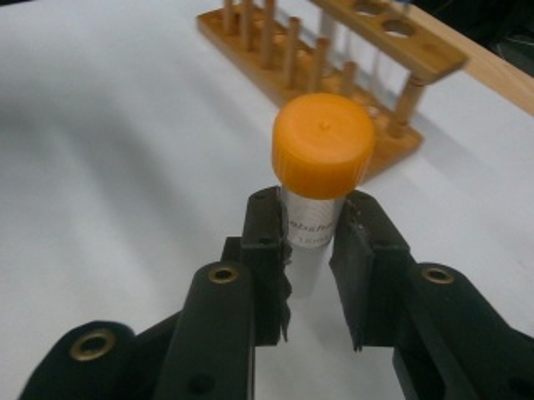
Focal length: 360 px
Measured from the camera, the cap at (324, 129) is 2 inches away.
